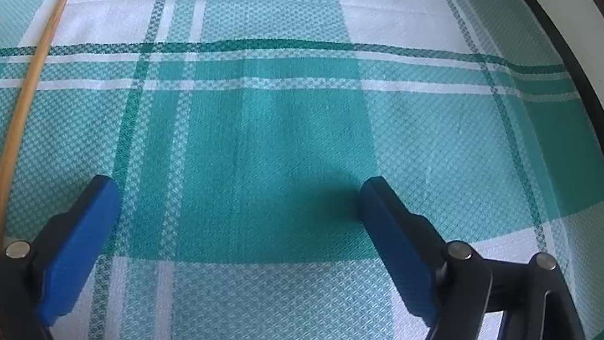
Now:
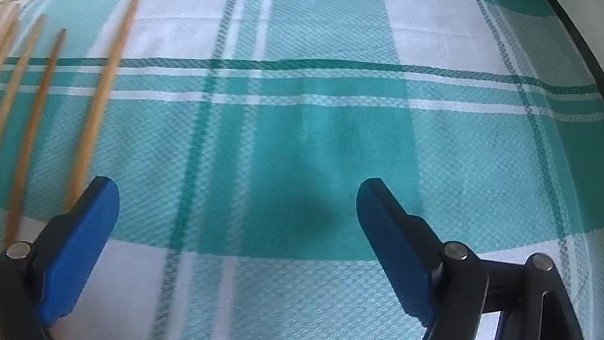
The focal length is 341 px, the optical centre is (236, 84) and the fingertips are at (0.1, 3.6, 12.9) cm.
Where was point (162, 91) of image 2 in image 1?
[91, 79]
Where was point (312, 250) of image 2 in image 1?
[256, 252]
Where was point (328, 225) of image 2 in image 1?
[273, 222]
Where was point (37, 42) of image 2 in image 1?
out of view
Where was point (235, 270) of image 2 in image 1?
[172, 276]
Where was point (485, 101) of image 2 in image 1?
[447, 81]
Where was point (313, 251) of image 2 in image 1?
[257, 253]
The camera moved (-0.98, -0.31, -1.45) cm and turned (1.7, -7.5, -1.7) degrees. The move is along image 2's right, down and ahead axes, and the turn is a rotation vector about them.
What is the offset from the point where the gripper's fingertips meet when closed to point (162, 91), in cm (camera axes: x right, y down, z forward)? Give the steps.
Same point in image 1: (91, 79)
Lens distortion: too large to triangulate
Depth ~ 16.8 cm
Right of the camera = (x - centre x) * depth / focal length = (162 - 236) * 16.8 / 341 = -3.6 cm
Down from the camera = (y - centre y) * depth / focal length = (91 - 84) * 16.8 / 341 = 0.3 cm
Offset = (right, down, depth) - fingertips = (-3.6, 0.3, 16.8) - (0.1, 3.6, 12.9) = (-3.7, -3.3, 3.9) cm
Is that point where the fingertips would close? no
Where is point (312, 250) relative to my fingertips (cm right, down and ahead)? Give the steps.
Same point in image 1: (256, 252)
Lens distortion: too large to triangulate
Depth ~ 11.3 cm
Right of the camera ~ 2.8 cm
Down from the camera ~ 6.1 cm
Offset = (right, down, depth) - fingertips = (2.8, 6.1, 11.3) - (0.1, 3.6, 12.9) = (2.7, 2.5, -1.6) cm
Is that point where the fingertips would close? no
